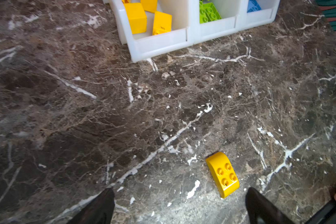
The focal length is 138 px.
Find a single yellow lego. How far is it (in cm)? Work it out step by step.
Position in the image: (223, 174)
Opposite edges: (213, 178), (233, 169)
Size in the image = √((233 − 213)² + (178 − 169)²) = 22 px
Real size ≈ 3.6 cm
Distance from the camera = focal length × real size ÷ size in the image = 138 × 3.6 ÷ 22 = 22.6 cm
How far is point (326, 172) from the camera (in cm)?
29.8
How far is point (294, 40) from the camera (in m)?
0.391
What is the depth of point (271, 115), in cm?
30.2
